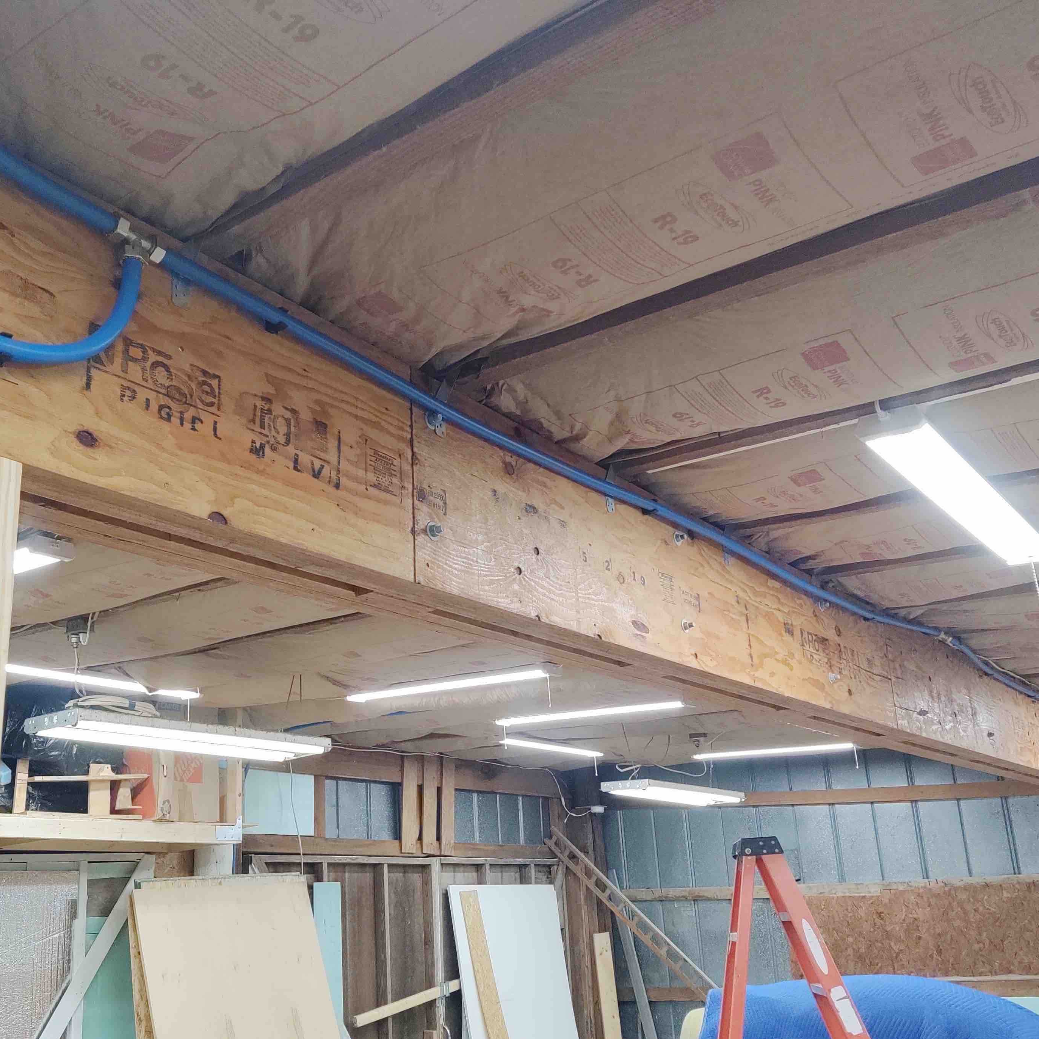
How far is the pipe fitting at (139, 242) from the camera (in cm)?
157.8
